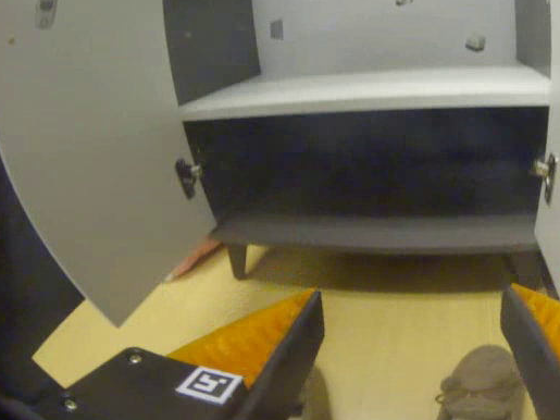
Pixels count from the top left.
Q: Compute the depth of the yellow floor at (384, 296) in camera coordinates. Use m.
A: 0.494 m
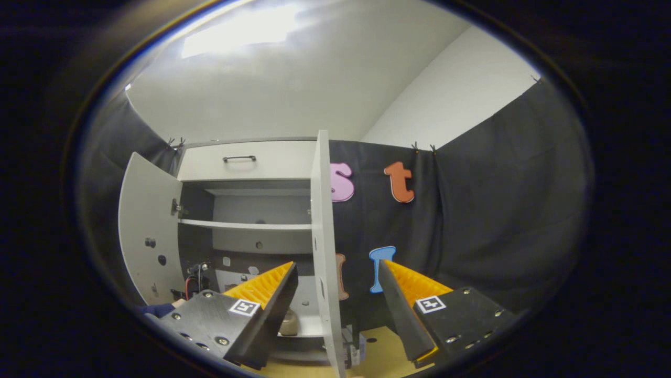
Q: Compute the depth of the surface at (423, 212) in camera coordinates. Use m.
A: 0.866 m
